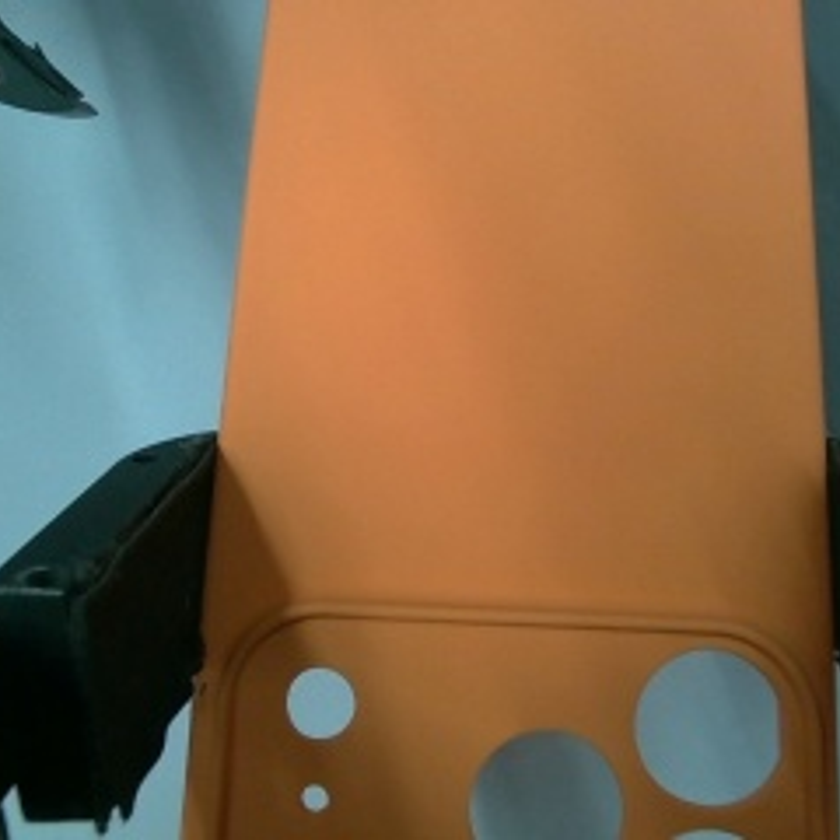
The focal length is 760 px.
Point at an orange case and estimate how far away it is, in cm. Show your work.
Position in the image: (523, 481)
Endpoints: (225, 420), (820, 420)
Size in the image = 820 − 225 = 595 px
Real size ≈ 6.5 cm
Distance from the camera = focal length × real size ÷ size in the image = 760 × 6.5 ÷ 595 = 8.3 cm
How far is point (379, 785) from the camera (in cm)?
7.4
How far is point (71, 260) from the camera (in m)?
0.187
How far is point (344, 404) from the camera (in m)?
0.083
